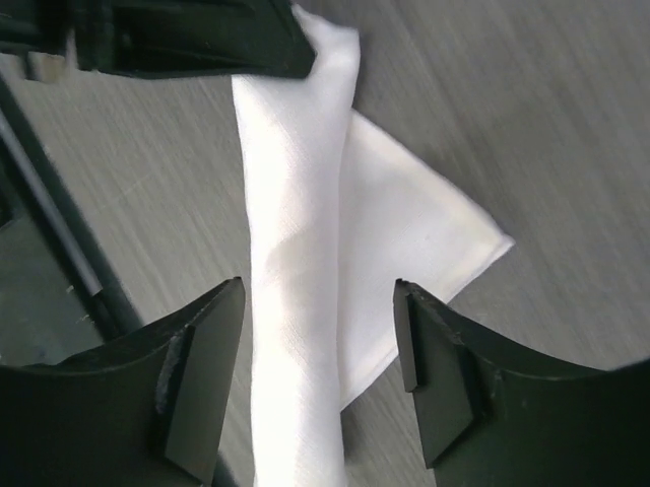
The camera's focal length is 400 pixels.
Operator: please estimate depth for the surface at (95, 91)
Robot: 23.5 centimetres.
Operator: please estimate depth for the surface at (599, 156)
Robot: 17.0 centimetres.
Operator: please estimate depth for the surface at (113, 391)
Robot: 6.1 centimetres.
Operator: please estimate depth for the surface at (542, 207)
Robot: 18.0 centimetres.
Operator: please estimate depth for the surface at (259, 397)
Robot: 20.4 centimetres.
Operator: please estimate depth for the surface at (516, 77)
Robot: 17.2 centimetres.
